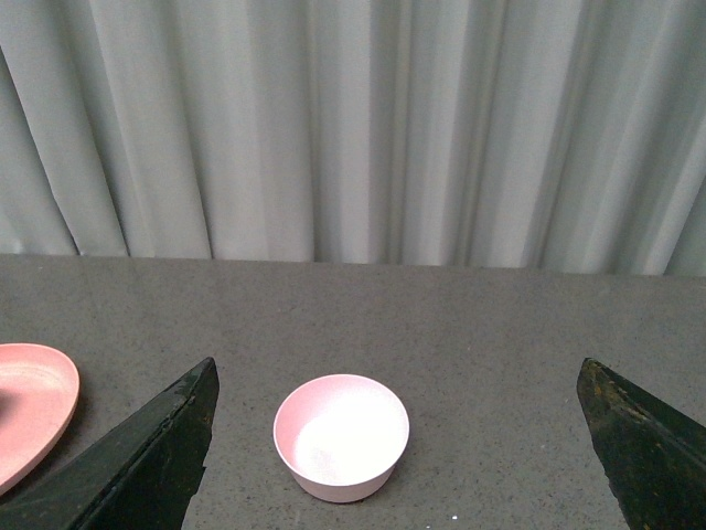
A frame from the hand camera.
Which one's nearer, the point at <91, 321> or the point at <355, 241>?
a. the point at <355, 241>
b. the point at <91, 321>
b. the point at <91, 321>
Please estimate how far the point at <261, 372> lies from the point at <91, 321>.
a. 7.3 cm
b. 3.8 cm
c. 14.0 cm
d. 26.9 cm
d. 26.9 cm
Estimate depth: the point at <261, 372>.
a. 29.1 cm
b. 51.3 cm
b. 51.3 cm
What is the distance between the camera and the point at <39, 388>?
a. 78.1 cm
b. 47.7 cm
b. 47.7 cm
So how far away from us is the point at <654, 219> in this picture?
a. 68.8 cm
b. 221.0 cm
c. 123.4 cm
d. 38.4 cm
a. 68.8 cm
